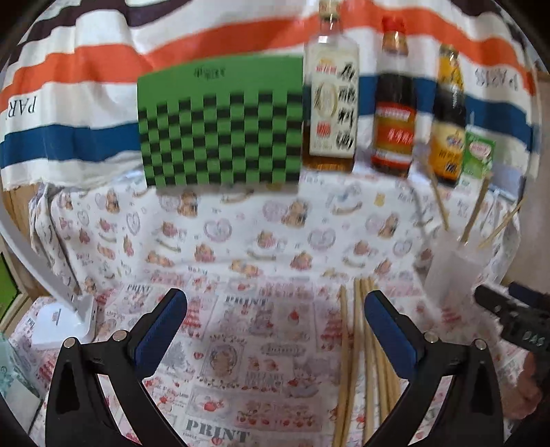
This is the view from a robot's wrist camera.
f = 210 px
Estimate the camera's range to the surface at x=175, y=213. I need it in mm.
=> Approx. 246 mm
So how far away from us is the surface at x=219, y=315 in this picture, in mm?
=> Approx. 229 mm
What's the distance from my viewpoint to the surface at x=270, y=61, in mm?
=> Approx. 146 mm
Please tell me the depth of the surface at x=251, y=395 as seen from the camera. I need it in mm.
=> Approx. 142 mm
Estimate, in the real 3D scene, the distance from the loose chopsticks at x=368, y=363 to the surface at x=270, y=61. I need it in mm.
=> Approx. 303 mm
How far is the loose chopsticks at x=368, y=363 from where the picture was taken, in mm?
=> Approx. 166 mm
Which is nearer to us in this shot, the surface at x=268, y=312 or the surface at x=220, y=382?
=> The surface at x=220, y=382
